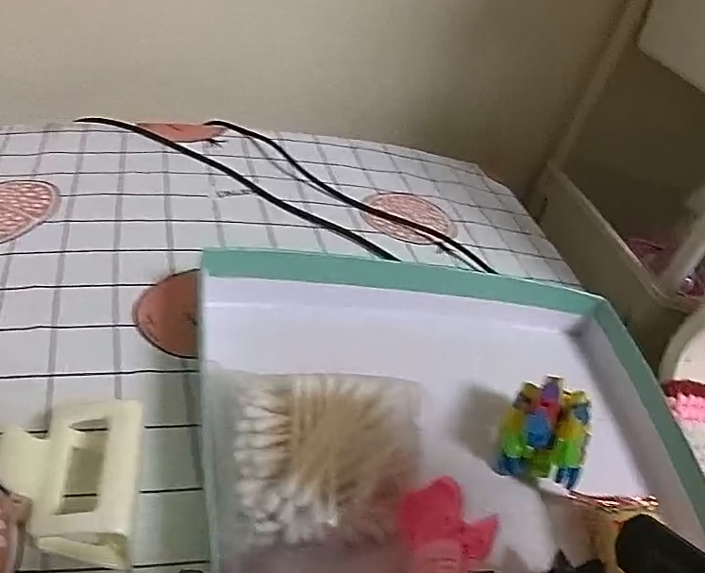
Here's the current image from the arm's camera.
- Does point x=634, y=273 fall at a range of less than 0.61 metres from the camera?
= yes
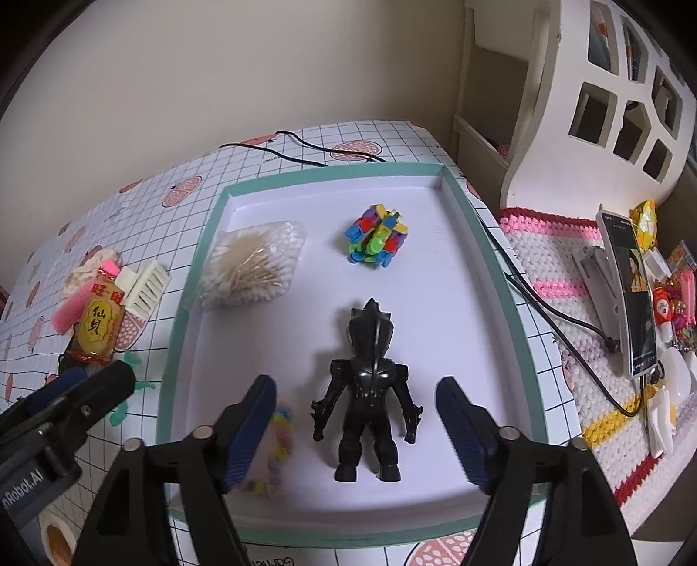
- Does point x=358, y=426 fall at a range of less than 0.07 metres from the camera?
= no
